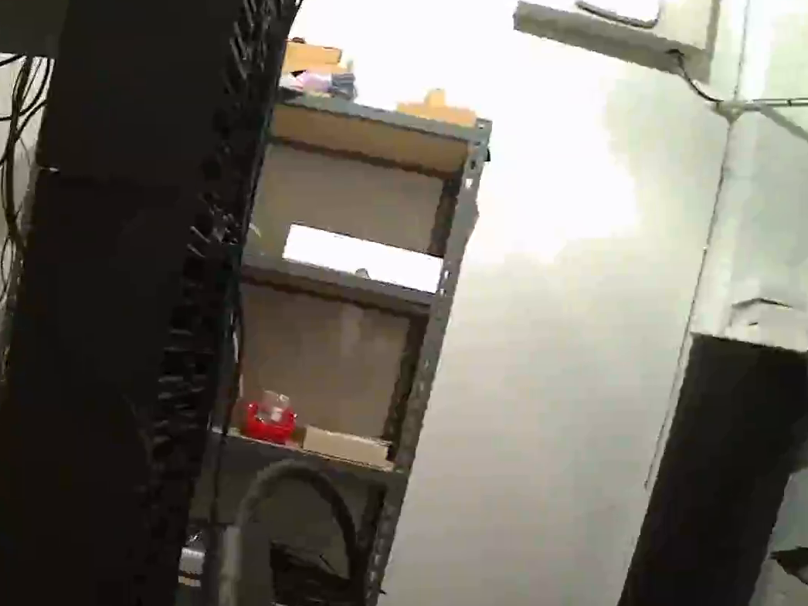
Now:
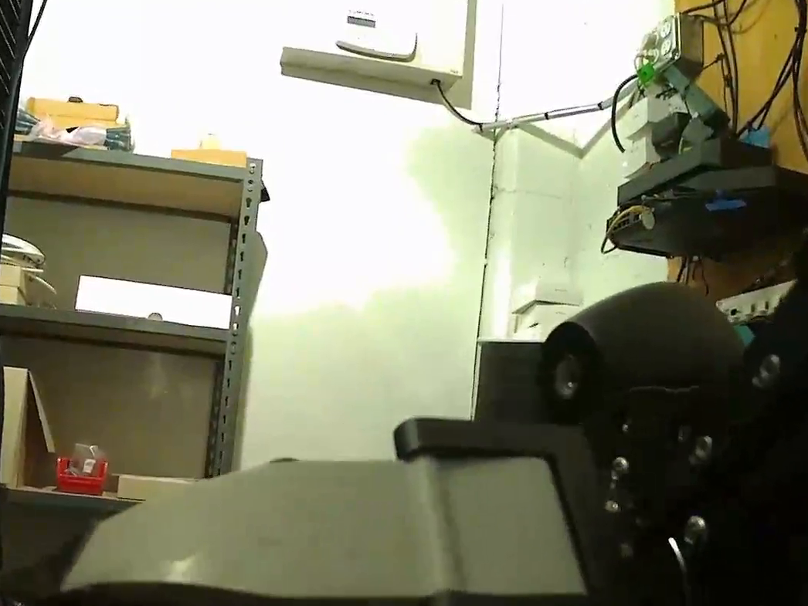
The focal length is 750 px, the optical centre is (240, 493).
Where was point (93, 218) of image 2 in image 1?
[304, 163]
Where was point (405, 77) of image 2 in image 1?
[644, 44]
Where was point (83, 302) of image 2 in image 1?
[290, 251]
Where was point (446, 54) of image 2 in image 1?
[690, 25]
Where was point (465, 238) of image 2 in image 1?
[688, 220]
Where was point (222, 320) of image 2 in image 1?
[429, 284]
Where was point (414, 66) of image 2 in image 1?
[655, 33]
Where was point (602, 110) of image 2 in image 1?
out of view
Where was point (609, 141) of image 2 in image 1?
out of view
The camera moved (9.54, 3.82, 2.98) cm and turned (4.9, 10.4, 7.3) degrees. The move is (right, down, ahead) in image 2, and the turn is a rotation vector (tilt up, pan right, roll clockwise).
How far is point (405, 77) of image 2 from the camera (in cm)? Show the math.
In image 1: (644, 44)
Lens distortion: too large to triangulate
Depth by eye ≈ 186.8 cm
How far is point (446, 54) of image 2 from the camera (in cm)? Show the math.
In image 1: (690, 25)
Lens distortion: too large to triangulate
Depth by eye ≈ 183.1 cm
